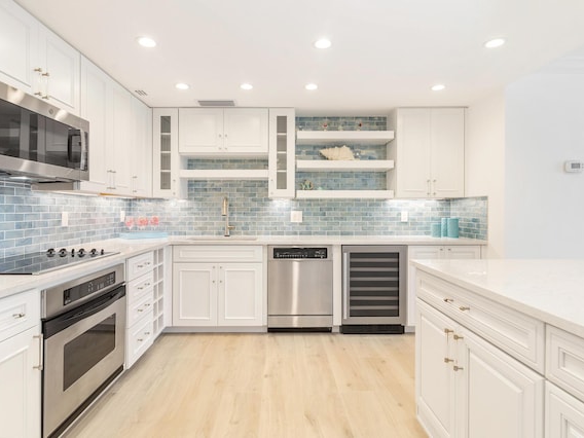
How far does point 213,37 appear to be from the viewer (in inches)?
92.6

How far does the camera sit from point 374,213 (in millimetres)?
4209

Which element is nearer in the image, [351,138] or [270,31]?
[270,31]

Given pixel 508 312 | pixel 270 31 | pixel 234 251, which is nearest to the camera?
pixel 508 312

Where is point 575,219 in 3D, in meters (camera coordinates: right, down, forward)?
(2.57, 0.01, 3.18)

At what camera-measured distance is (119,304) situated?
2515 millimetres

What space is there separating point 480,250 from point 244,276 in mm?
2412

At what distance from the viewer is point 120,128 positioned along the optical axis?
3195 millimetres

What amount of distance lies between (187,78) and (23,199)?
5.13 feet

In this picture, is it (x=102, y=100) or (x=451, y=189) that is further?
(x=451, y=189)

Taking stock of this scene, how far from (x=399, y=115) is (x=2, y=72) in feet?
11.1

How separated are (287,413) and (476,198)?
288 centimetres

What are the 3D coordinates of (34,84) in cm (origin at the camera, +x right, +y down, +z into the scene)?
(-151, -79, 208)

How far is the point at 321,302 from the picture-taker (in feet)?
11.9

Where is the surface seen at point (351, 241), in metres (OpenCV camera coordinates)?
(0.61, 0.23, 3.60)

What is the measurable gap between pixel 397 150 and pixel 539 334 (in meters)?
3.04

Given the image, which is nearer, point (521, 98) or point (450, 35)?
point (450, 35)

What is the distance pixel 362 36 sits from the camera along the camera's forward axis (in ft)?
7.63

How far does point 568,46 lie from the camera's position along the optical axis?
8.06 ft

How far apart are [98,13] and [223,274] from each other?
237cm

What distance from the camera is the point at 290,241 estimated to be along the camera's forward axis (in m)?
3.66

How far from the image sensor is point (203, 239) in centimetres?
396

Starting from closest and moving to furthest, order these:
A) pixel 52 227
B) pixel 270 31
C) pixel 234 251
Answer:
pixel 270 31, pixel 52 227, pixel 234 251
